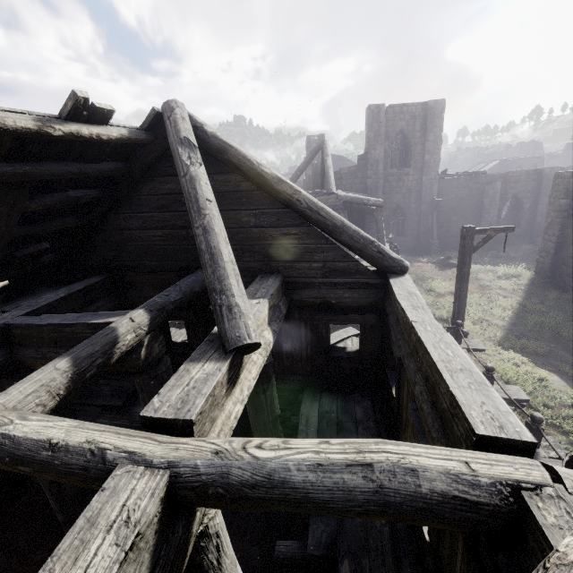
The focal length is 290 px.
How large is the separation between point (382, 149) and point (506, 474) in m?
26.4

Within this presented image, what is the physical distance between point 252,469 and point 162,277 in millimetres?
5452

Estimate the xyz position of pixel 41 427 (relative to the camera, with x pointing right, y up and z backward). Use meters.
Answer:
(-1.90, -1.09, -2.22)

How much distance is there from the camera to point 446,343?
10.9 feet

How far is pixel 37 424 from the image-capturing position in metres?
2.25

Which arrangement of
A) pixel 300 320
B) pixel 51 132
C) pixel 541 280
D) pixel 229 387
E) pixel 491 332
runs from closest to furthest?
pixel 229 387 < pixel 51 132 < pixel 300 320 < pixel 491 332 < pixel 541 280

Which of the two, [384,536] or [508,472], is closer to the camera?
[508,472]

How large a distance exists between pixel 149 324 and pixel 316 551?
3.96 m

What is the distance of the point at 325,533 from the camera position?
4172 mm

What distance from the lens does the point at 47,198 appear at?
4688mm

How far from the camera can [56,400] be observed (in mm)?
2896

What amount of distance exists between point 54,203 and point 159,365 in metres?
3.27

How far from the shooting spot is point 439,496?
1.64m

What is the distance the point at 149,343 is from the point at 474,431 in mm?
4008

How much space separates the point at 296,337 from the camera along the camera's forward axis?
681 cm

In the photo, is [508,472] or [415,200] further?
[415,200]

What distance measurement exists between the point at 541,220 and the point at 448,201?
8.25m

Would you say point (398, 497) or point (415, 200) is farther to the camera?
point (415, 200)

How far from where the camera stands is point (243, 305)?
335 centimetres

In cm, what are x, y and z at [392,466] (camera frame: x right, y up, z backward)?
(64, -108, -172)

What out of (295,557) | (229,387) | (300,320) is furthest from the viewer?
(300,320)

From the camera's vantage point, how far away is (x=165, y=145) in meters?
5.53

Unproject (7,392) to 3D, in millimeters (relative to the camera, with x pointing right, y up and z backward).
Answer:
(-2557, -973, -2627)
